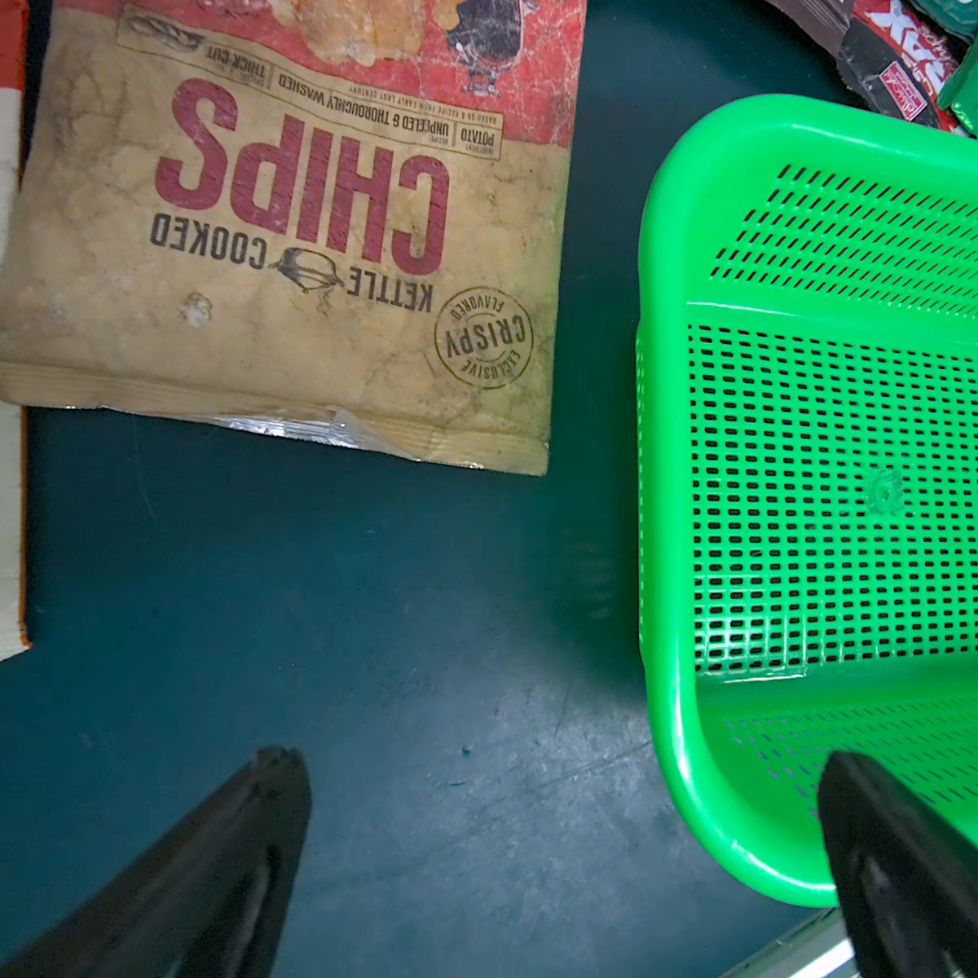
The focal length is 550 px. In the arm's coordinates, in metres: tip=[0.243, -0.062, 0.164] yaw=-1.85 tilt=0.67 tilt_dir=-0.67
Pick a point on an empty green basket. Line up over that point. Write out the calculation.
Empty green basket: at (876, 491)
Going straight down, the gripper lands at: (464, 648)
Gap right in the picture: about 0.220 m
Gap up in the picture: about 0.071 m
Picture right, in the arm's axes = (cos(yaw), sin(yaw)) = (cos(-1.85), sin(-1.85)) = (-0.276, -0.961)
Picture up, in the arm's axes = (-sin(yaw), cos(yaw)) = (0.961, -0.276)
Move = gap right * picture right + gap up * picture up = 0.220 * (-0.276, -0.961) + 0.071 * (0.961, -0.276) = (0.008, -0.231) m
New position = tip + move = (0.243, -0.062) + (0.008, -0.231) = (0.251, -0.293) m
Distance to move = sqrt(0.008^2 + (-0.231)^2) = 0.231 m
Lined up already (within 0.02 m)? 0.231 >= 0.02, so no
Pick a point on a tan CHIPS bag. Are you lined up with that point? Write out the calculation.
Tan CHIPS bag: at (297, 230)
Going straight down, the gripper lands at: (464, 648)
Gap right in the picture: about -0.075 m
Gap up in the picture: about 0.163 m
Picture right, in the arm's axes = (cos(yaw), sin(yaw)) = (cos(-1.85), sin(-1.85)) = (-0.276, -0.961)
Picture up, in the arm's axes = (-sin(yaw), cos(yaw)) = (0.961, -0.276)
Move = gap right * picture right + gap up * picture up = -0.075 * (-0.276, -0.961) + 0.163 * (0.961, -0.276) = (0.177, 0.027) m
New position = tip + move = (0.243, -0.062) + (0.177, 0.027) = (0.420, -0.035) m
Distance to move = sqrt(0.177^2 + 0.027^2) = 0.179 m
Lined up (within 0.02 m)? 0.179 >= 0.02, so no
